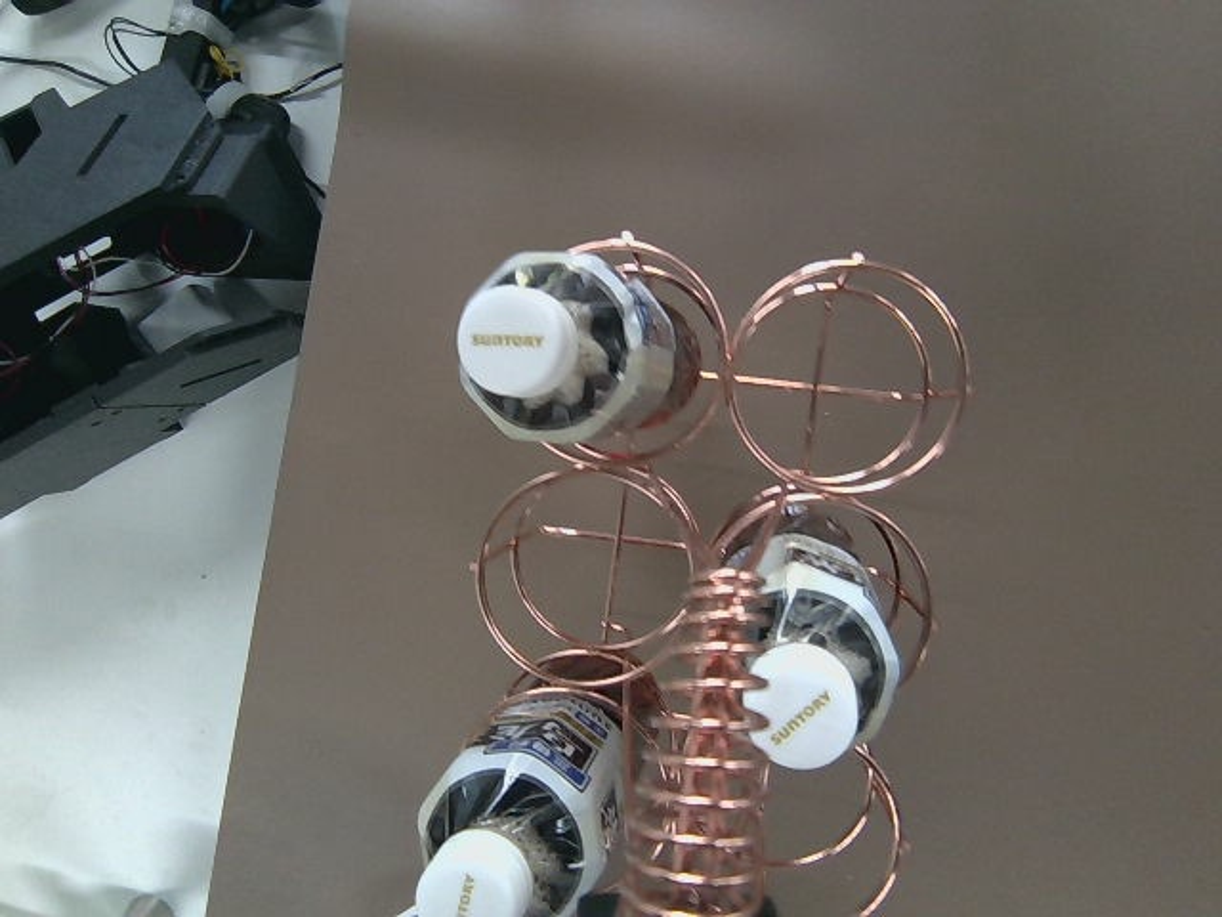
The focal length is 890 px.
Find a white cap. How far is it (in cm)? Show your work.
Location: (808, 702)
Edge pixels: (762, 714), (857, 693)
Size in the image = √((857 − 762)² + (714 − 693)²) = 97 px
True size ≈ 3.0 cm
Distance = focal length × true size ÷ size in the image = 890 × 3.0 ÷ 97 = 27.5 cm
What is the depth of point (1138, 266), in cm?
43.8
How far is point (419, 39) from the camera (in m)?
0.484
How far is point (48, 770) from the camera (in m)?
0.654
